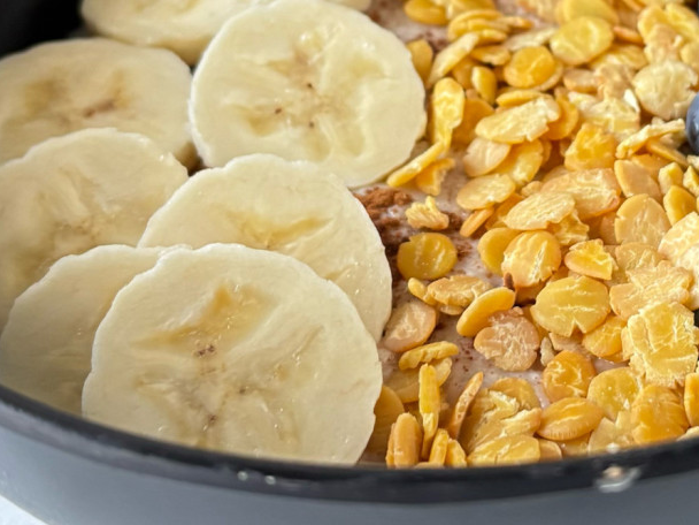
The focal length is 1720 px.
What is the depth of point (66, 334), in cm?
20.1
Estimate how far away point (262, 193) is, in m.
0.21
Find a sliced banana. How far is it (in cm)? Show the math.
Position in the image: (236, 358)
Opposite edges: (97, 336), (382, 381)
Size in pixels = sqrt((382 - 97)^2 + (381 - 336)^2) = 289 px
Actual size: about 3.2 cm
Distance from the camera = focal length * actual size / size in pixels = 1720 * 3.2 / 289 = 19.0 cm
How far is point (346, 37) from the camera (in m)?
0.24
